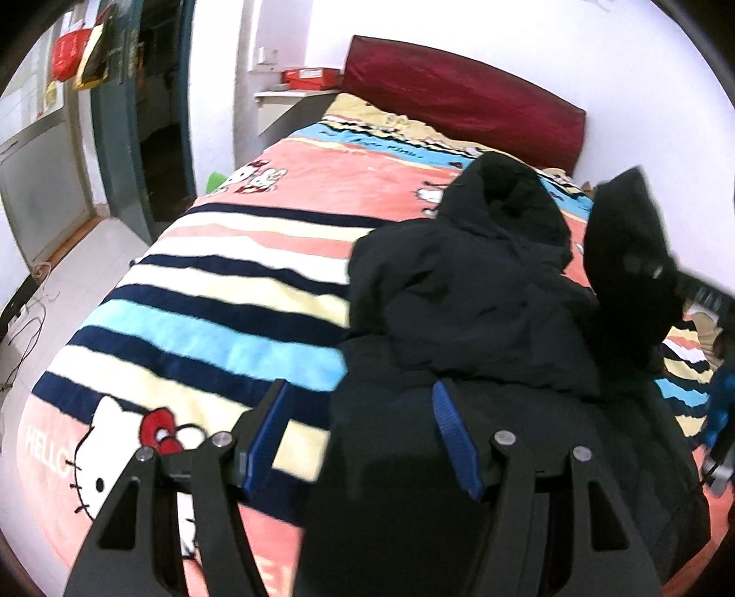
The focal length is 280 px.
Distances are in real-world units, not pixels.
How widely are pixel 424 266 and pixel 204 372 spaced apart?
8.80 inches

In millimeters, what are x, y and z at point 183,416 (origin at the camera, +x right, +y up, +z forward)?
(-146, -87, 186)

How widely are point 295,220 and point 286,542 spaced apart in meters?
0.42

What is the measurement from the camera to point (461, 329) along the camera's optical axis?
0.22m

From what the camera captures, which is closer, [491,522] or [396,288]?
[491,522]

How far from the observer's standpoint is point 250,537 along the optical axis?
13.1 centimetres

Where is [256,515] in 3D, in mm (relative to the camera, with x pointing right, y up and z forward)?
(-72, -138, 143)

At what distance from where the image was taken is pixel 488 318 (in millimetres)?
224

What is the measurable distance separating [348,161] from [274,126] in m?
0.67

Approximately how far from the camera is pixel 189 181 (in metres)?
1.05

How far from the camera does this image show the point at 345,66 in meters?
1.06

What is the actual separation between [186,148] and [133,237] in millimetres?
636

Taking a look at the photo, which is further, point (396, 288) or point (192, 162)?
point (192, 162)

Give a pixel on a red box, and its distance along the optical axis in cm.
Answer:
(309, 75), 100.3 cm

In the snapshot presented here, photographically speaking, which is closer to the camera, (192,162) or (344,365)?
(344,365)

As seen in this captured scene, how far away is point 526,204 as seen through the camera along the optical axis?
48.9 cm

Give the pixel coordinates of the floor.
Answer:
(34, 311)

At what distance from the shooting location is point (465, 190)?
39.8 cm

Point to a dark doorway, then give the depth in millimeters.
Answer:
(161,129), 1156 millimeters

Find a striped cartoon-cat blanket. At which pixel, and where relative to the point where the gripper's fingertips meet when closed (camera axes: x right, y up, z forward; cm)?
[220,284], offset (-17.1, 6.5, 17.9)

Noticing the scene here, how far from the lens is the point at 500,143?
3.936ft

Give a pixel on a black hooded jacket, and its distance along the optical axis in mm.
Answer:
(468, 293), 229 mm

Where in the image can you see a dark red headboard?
(463, 100)
